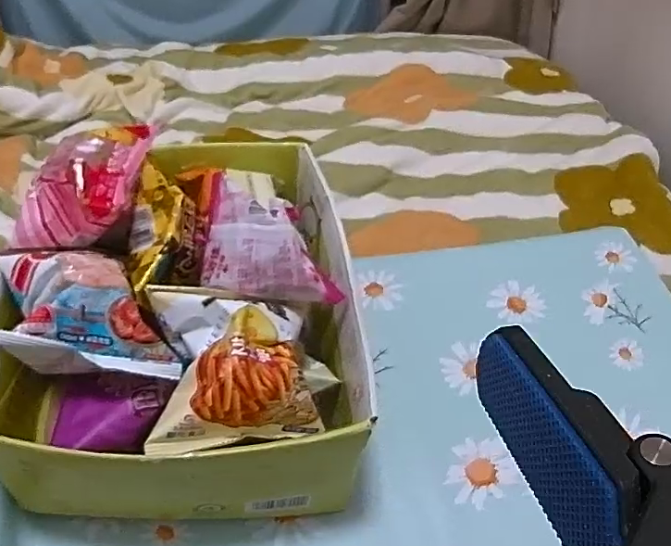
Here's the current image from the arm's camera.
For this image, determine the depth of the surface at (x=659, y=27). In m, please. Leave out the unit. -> 1.10
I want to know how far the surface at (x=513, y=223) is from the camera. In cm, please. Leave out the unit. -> 92
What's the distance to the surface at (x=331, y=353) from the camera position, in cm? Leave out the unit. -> 42
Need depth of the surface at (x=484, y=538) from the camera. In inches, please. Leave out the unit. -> 15
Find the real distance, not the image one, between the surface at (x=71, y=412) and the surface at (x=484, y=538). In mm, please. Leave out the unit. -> 301
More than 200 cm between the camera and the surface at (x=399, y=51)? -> No
